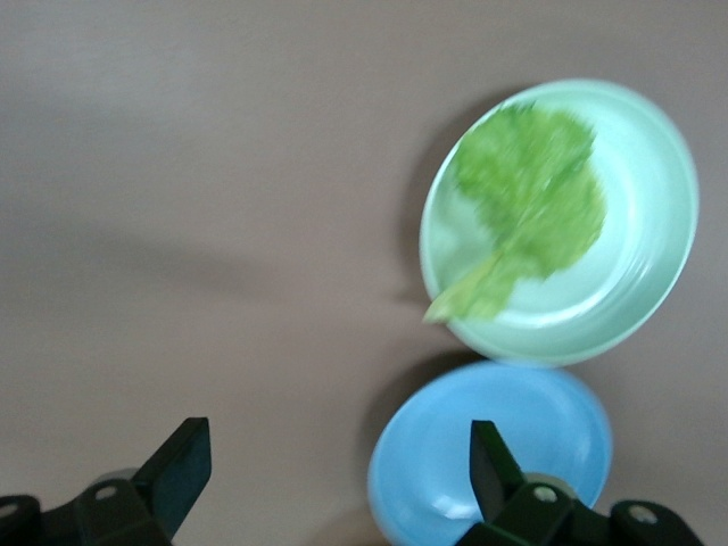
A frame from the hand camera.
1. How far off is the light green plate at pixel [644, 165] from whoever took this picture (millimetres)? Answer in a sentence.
The light green plate at pixel [644, 165] lies at roughly 312 millimetres from the camera.
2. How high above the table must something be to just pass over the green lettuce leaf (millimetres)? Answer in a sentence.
The top of the green lettuce leaf is 30 millimetres above the table.
